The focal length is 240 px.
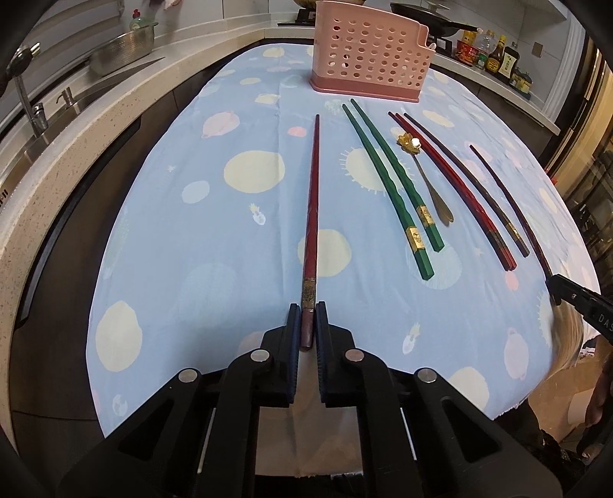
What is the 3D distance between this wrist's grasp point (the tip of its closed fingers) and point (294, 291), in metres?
0.013

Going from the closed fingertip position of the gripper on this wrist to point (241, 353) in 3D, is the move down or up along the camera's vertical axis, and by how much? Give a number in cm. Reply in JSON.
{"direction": "down", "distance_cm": 2.2}

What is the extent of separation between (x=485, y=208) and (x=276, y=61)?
18.36 inches

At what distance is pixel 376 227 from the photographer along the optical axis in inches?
6.41

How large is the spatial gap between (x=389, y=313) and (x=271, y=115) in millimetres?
235

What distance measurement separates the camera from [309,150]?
0.204m

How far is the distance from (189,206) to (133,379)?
0.130m

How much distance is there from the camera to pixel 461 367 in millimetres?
111

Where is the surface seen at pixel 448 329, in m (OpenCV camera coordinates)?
(0.090, 0.052, 0.125)

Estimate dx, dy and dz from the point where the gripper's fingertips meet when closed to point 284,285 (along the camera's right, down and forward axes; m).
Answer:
(-0.013, -0.013, 0.006)

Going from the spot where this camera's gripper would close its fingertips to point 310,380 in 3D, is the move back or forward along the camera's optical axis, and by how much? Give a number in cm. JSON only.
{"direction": "back", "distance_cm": 2.2}

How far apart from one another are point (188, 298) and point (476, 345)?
188 mm

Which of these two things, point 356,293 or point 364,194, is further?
point 364,194

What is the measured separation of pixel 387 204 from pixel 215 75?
0.459 meters

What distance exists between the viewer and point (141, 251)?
0.141 meters

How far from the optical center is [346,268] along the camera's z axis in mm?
144

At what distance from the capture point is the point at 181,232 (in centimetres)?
15.1

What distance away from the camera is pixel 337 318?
0.418 feet

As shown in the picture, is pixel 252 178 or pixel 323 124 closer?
pixel 252 178

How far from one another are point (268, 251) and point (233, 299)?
0.037 meters

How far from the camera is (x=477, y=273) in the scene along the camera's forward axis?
5.80 inches

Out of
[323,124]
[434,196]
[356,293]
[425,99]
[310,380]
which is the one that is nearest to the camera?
[310,380]

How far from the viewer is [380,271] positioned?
14.4 centimetres

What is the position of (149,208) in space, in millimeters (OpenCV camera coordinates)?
(-131, -33, 162)

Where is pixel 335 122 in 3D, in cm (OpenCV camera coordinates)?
(3.2, -14.2, 23.7)

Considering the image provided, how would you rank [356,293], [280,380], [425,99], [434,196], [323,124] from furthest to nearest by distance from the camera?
[425,99], [323,124], [434,196], [356,293], [280,380]

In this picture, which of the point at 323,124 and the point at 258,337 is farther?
the point at 323,124
